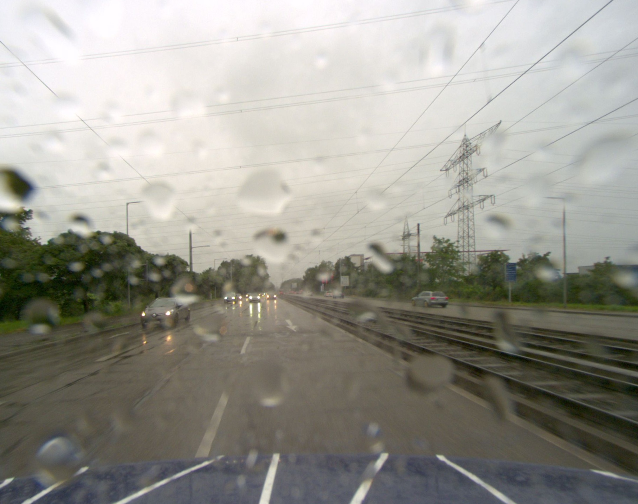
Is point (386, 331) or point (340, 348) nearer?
point (340, 348)

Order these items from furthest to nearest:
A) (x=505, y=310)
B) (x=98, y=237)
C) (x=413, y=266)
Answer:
(x=413, y=266) > (x=505, y=310) > (x=98, y=237)

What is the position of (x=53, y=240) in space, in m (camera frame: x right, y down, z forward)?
(-15.93, -0.74, 17.48)

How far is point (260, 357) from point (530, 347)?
842 cm

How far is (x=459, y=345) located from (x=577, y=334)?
5192 millimetres

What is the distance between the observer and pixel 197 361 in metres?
7.29

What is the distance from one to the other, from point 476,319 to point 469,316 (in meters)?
2.36

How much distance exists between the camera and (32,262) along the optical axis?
1805 centimetres

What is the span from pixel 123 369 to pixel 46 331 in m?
9.62

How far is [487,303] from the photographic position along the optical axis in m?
35.5

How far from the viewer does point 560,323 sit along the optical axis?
16343 millimetres

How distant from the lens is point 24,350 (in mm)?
8210

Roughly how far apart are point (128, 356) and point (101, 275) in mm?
14185

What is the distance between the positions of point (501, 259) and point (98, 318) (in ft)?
126

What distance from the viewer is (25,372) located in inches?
245

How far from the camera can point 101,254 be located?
18.6 meters

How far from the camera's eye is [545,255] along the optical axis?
169 feet

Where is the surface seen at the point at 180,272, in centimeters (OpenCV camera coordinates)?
(-1441, 210, 3127)

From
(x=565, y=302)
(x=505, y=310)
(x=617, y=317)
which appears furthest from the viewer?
(x=565, y=302)

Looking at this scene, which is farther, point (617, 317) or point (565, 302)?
point (565, 302)

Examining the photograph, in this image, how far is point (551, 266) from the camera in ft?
161

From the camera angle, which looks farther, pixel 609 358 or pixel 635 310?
pixel 635 310

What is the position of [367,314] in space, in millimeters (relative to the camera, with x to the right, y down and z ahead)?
(3210, 4417, 22611)
